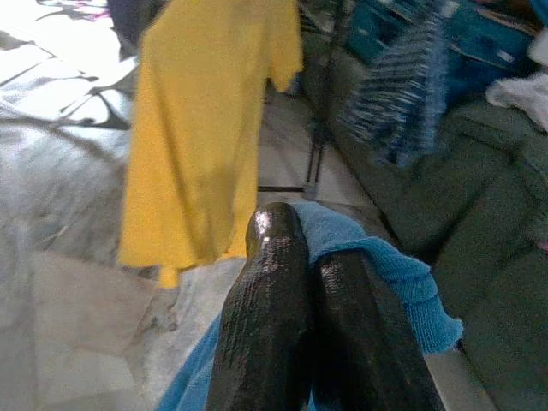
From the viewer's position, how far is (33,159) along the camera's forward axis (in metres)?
1.063

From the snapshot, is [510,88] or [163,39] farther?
[510,88]

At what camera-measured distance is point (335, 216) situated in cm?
8.9

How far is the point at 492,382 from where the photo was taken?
0.824 meters

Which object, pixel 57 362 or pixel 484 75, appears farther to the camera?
pixel 484 75

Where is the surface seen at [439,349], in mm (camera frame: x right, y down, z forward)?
(38, 34, 80)

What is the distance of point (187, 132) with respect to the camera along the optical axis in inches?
18.64

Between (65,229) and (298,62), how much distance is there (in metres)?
0.739

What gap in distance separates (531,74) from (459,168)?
0.318 meters

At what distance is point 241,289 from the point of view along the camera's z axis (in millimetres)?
64

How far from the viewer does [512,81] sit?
841 mm

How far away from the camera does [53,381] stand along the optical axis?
26.94 inches

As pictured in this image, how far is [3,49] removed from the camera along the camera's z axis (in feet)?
3.391

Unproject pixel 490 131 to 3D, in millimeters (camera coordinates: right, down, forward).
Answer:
(528, -181, 857)

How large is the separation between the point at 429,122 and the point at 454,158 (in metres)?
0.487

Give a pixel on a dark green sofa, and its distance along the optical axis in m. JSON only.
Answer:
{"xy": [463, 214], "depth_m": 0.930}

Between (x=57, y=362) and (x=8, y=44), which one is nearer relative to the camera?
(x=57, y=362)

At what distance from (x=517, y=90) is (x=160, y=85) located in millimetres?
845
